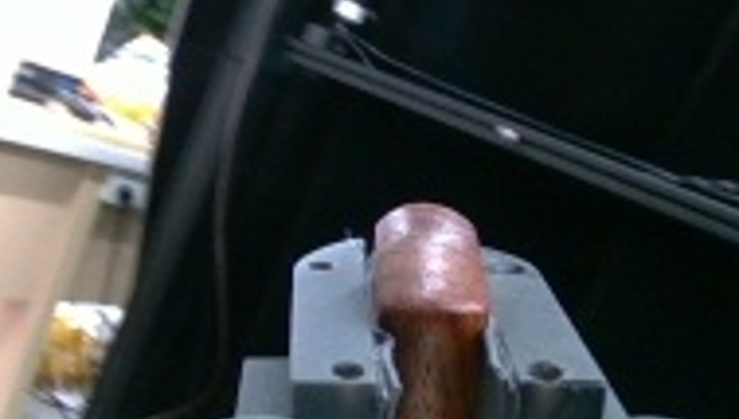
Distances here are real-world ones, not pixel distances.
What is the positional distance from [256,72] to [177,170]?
0.236 metres

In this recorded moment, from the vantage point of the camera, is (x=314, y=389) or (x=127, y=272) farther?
(x=127, y=272)

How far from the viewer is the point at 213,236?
1535mm

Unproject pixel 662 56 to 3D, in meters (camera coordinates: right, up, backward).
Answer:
(0.408, 0.211, -1.220)

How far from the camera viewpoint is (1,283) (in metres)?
1.829

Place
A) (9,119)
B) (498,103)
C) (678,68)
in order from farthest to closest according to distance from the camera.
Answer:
(9,119)
(498,103)
(678,68)

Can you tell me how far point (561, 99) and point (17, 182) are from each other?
1116 mm

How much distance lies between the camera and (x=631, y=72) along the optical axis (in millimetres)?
1242

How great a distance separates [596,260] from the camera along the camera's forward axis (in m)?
1.241

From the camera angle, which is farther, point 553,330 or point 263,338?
point 263,338

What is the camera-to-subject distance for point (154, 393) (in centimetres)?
159.1

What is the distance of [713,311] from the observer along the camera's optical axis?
115.3 cm

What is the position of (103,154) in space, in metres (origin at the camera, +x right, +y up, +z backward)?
(-0.578, 0.117, -1.833)

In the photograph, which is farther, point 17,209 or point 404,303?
point 17,209

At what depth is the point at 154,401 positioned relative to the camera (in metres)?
1.595

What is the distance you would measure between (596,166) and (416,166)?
0.335m

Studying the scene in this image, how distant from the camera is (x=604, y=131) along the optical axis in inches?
49.30

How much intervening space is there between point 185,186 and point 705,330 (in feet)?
2.934

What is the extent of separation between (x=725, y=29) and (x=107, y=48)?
153.0 cm

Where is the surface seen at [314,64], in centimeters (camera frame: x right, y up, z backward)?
(-9.5, 24.4, -146.4)

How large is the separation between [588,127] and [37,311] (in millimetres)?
1317

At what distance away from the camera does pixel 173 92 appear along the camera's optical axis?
1.524m

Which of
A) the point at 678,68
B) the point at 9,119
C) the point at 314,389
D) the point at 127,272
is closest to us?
the point at 314,389
